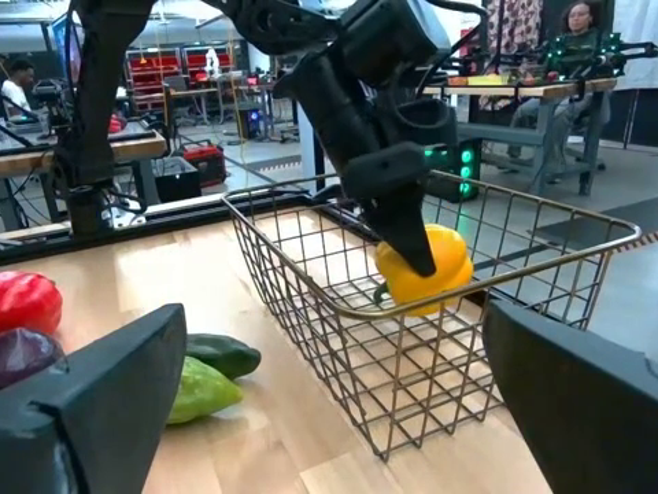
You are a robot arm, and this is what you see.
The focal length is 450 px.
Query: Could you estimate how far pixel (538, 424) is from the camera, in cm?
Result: I'd say 9.1 cm.
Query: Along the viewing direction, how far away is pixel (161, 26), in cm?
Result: 446.6 cm from the camera.
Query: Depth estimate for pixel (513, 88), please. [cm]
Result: Around 267.9 cm.
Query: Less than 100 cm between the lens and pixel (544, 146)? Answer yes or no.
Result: no
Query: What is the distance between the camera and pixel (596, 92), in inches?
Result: Depth: 120.1 in.
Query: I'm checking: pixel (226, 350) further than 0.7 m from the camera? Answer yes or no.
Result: no
